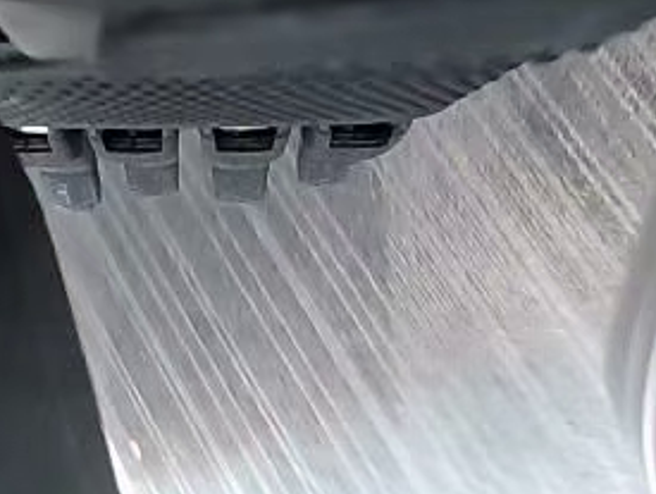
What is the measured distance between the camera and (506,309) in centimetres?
60.8

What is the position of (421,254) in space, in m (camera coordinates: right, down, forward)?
(0.074, 0.007, 0.628)

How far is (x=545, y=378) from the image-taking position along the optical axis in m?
0.598

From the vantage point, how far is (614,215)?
59.0 centimetres

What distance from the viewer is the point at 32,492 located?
0.188 feet

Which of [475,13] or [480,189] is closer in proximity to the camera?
[475,13]

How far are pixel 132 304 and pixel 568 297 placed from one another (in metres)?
0.393

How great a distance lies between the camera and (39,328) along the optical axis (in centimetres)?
6.1

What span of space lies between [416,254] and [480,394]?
12.6cm

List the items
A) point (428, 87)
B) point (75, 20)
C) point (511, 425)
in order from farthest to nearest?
point (511, 425) → point (428, 87) → point (75, 20)

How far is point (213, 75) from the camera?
2.72 inches

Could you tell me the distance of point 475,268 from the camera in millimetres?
616

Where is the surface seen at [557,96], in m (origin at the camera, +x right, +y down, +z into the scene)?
(0.170, -0.113, 0.610)

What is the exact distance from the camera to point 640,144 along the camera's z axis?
58.9 centimetres

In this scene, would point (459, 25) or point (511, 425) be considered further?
point (511, 425)

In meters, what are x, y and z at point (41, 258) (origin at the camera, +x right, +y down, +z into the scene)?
(-0.027, 0.001, 0.065)

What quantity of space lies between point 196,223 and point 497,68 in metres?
0.629

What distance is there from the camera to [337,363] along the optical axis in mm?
642

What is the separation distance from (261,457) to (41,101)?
2.030 feet

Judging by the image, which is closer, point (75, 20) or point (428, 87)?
point (75, 20)

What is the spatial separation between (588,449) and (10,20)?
1.972ft

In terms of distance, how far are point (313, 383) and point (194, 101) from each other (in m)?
0.582

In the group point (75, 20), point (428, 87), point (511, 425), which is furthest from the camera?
point (511, 425)
